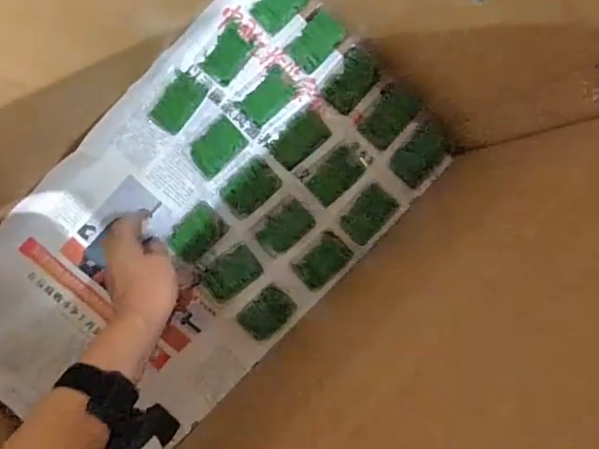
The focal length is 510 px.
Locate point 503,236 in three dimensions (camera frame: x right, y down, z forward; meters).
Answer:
(0.220, 0.013, 0.552)

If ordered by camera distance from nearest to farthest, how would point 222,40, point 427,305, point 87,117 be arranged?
point 87,117, point 222,40, point 427,305

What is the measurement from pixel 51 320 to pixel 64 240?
0.091 m

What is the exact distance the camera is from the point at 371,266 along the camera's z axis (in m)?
0.669

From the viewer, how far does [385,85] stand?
1.873 feet

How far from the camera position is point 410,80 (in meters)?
0.568

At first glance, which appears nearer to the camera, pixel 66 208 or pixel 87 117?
pixel 87 117

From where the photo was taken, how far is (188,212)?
0.578 metres

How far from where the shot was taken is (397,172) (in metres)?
0.576

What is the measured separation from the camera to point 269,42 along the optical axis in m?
0.567

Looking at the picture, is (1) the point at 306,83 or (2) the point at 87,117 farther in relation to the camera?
(1) the point at 306,83

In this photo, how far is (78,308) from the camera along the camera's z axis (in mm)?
569

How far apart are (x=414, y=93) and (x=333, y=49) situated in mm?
103

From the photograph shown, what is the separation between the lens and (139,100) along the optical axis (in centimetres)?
56.3

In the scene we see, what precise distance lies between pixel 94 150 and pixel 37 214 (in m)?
0.092

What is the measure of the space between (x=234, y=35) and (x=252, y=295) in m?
0.291

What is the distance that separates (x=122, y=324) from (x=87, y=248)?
0.617ft

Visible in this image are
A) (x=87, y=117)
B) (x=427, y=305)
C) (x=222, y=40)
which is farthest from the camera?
(x=427, y=305)

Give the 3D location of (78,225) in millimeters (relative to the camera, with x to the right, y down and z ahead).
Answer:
(-246, 1, 568)

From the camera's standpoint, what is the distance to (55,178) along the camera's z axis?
1.834 feet

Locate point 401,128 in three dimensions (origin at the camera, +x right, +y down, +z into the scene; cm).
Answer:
(11.3, -10.6, 56.8)

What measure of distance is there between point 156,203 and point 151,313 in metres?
0.181

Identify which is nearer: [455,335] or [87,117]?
[87,117]
